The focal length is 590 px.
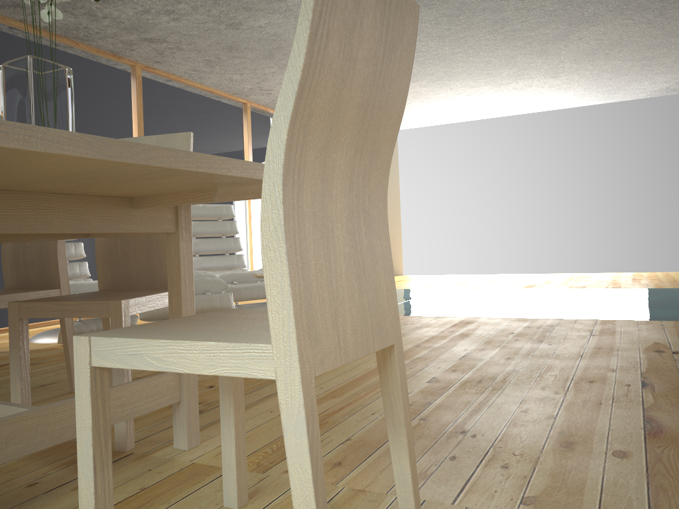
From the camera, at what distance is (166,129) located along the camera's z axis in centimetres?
618

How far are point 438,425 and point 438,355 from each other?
3.66 feet

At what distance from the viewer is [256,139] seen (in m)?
7.67

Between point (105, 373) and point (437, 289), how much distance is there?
19.6ft

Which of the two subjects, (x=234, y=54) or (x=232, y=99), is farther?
(x=232, y=99)

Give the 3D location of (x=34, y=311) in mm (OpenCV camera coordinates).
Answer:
(-927, 226, 1784)

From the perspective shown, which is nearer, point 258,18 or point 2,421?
point 2,421

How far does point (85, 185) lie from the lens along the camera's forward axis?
1.24 meters

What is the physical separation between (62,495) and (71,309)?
54cm

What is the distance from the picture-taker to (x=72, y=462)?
64.0 inches

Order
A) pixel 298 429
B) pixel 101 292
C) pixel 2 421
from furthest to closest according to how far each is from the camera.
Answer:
pixel 101 292
pixel 2 421
pixel 298 429

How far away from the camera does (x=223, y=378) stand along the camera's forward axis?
1308mm

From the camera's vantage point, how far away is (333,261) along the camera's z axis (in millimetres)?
925

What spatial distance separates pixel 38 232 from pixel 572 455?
1.42m

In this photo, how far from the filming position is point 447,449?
161 centimetres

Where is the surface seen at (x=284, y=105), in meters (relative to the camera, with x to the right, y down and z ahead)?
(-0.08, -0.18, 0.82)

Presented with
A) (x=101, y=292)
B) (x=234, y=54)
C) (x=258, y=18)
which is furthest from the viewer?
(x=234, y=54)

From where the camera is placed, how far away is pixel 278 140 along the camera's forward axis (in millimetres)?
820

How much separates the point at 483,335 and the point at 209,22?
3353 millimetres

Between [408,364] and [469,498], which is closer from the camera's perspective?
[469,498]

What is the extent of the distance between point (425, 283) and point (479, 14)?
12.4 feet

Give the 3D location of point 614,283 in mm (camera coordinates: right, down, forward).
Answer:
(3091, 530, 6610)

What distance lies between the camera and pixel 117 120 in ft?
18.3
